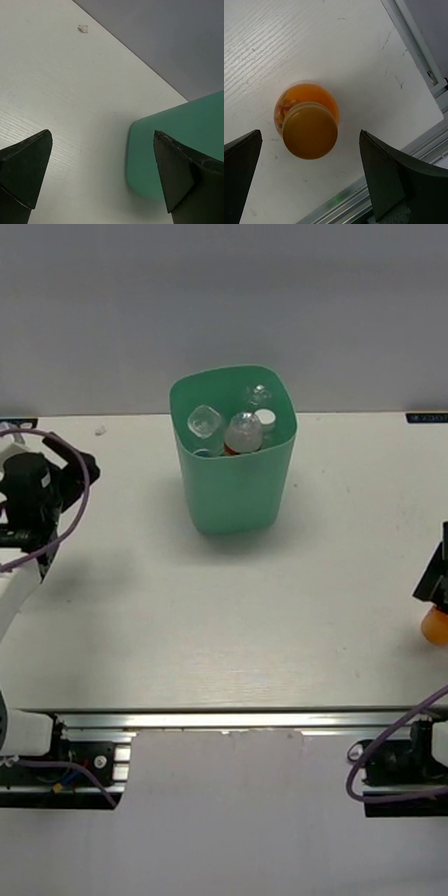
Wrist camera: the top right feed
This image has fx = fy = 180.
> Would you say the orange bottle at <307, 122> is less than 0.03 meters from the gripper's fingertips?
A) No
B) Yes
B
